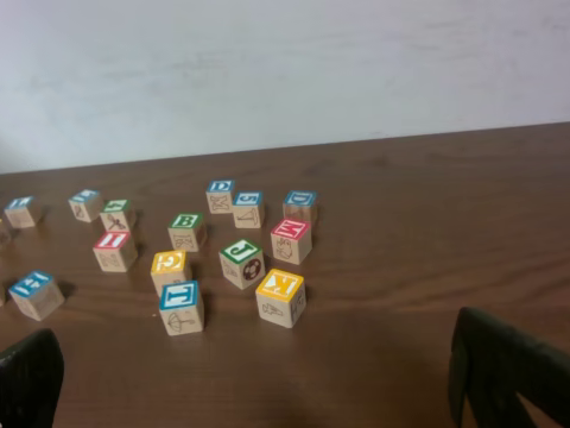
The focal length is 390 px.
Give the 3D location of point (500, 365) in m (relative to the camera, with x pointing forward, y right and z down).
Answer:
(0.079, 0.041, 0.029)

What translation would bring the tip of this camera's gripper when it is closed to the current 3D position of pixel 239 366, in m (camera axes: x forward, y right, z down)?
(0.188, -0.024, 0.078)

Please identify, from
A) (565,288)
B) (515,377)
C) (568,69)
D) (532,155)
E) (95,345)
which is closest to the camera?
(515,377)

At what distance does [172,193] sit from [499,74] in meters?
0.48

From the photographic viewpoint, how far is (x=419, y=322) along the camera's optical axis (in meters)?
0.31

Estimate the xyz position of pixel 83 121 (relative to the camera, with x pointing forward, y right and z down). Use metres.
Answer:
(0.598, -0.329, -0.151)

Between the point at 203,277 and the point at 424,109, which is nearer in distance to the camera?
the point at 203,277

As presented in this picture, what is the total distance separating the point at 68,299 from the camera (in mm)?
356

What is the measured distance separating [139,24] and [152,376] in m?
0.47

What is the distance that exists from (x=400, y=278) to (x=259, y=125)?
0.35 meters

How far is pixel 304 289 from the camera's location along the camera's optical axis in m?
0.32

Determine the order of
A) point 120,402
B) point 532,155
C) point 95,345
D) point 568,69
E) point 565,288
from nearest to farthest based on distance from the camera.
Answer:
1. point 120,402
2. point 95,345
3. point 565,288
4. point 532,155
5. point 568,69

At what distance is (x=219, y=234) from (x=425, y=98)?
37.0 centimetres

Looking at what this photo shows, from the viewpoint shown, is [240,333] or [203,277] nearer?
[240,333]

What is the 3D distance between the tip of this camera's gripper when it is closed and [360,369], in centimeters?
20.5

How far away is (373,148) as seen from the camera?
0.59m

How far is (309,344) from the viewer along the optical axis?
297 millimetres

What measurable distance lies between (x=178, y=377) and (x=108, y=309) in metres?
0.11

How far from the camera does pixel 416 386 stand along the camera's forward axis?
0.861ft

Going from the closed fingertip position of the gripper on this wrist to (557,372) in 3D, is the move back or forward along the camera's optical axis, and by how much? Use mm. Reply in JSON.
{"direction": "back", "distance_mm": 27}

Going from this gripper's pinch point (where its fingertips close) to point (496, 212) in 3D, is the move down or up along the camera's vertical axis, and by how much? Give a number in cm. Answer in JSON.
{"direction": "up", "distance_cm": 3.6}

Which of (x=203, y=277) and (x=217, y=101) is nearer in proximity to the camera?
(x=203, y=277)

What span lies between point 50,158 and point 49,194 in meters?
0.11

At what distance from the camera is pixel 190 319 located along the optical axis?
303 mm

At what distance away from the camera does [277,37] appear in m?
0.54

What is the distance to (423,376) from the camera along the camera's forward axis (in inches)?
10.59

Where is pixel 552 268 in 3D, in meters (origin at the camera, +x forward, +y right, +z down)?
(0.348, 0.225, 0.046)
